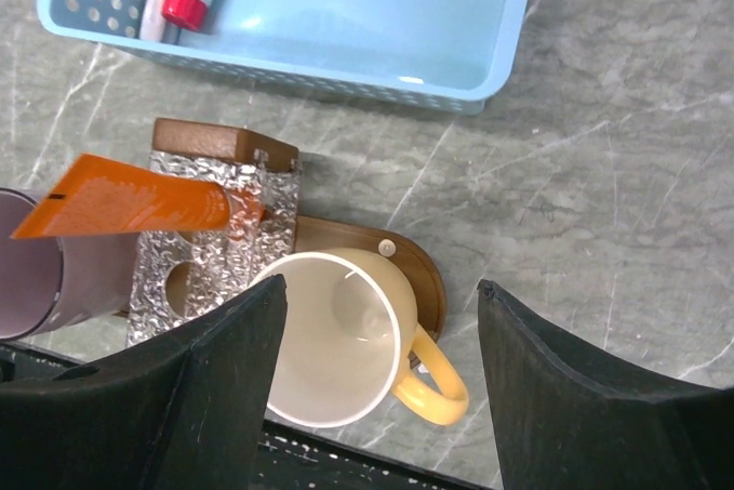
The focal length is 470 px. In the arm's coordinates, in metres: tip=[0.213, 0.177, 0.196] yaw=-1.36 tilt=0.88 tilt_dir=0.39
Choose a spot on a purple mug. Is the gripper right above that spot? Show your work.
Purple mug: at (23, 287)
Spot straight below the gripper: (447, 253)
Offset right in the image: about -0.273 m
Offset up in the image: about -0.021 m
Image right, in the arm's axes = (cos(yaw), sin(yaw)) = (cos(-1.36), sin(-1.36)) = (0.209, -0.978)
Image up, in the arm's axes = (-sin(yaw), cos(yaw)) = (0.978, 0.209)
Move = offset right * image right + offset up * image up = -0.273 * (0.209, -0.978) + (-0.021) * (0.978, 0.209) = (-0.078, 0.263) m
Goal = tip + move = (0.213, 0.177) + (-0.078, 0.263) = (0.135, 0.440) m
Distance to move = sqrt((-0.078)^2 + 0.263^2) = 0.274 m
Lined up (within 0.02 m)? 0.274 >= 0.02, so no
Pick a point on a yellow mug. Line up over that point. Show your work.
Yellow mug: at (355, 333)
Spot straight below the gripper: (447, 253)
Offset right in the image: about -0.057 m
Offset up in the image: about -0.051 m
Image right, in the arm's axes = (cos(yaw), sin(yaw)) = (cos(-1.36), sin(-1.36)) = (0.209, -0.978)
Image up, in the arm's axes = (-sin(yaw), cos(yaw)) = (0.978, 0.209)
Move = offset right * image right + offset up * image up = -0.057 * (0.209, -0.978) + (-0.051) * (0.978, 0.209) = (-0.062, 0.045) m
Goal = tip + move = (0.213, 0.177) + (-0.062, 0.045) = (0.151, 0.222) m
Distance to move = sqrt((-0.062)^2 + 0.045^2) = 0.077 m
Already lined up (within 0.02 m)? 0.077 >= 0.02, so no
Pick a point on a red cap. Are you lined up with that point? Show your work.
Red cap: at (183, 8)
Spot straight below the gripper: (447, 253)
Offset right in the image: about -0.185 m
Offset up in the image: about 0.177 m
Image right, in the arm's axes = (cos(yaw), sin(yaw)) = (cos(-1.36), sin(-1.36)) = (0.209, -0.978)
Image up, in the arm's axes = (-sin(yaw), cos(yaw)) = (0.978, 0.209)
Move = offset right * image right + offset up * image up = -0.185 * (0.209, -0.978) + 0.177 * (0.978, 0.209) = (0.134, 0.218) m
Goal = tip + move = (0.213, 0.177) + (0.134, 0.218) = (0.347, 0.395) m
Distance to move = sqrt(0.134^2 + 0.218^2) = 0.256 m
Lined up (within 0.02 m)? 0.256 >= 0.02, so no
